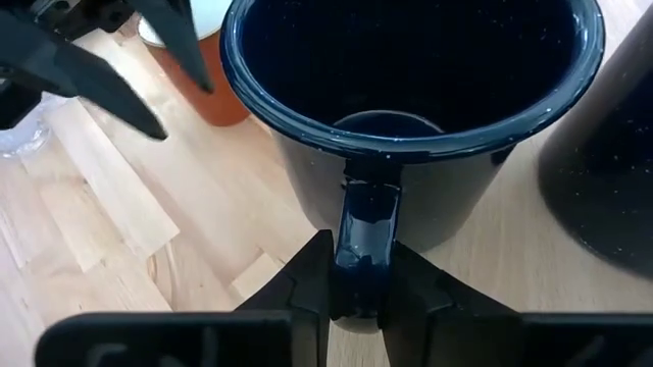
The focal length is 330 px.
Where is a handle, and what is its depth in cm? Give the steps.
Location: (370, 207)
Opposite edges: (353, 330), (372, 183)
Span in pixels = √((372 - 353)² + (330 - 183)²) = 148 px
Physical span ≈ 3.8 cm
Depth = focal length × physical span / span in pixels = 330 × 3.8 / 148 = 8.5 cm
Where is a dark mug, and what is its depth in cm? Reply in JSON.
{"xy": [463, 72], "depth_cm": 14.3}
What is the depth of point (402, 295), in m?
0.076
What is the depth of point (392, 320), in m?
0.085
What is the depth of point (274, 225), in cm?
31.8
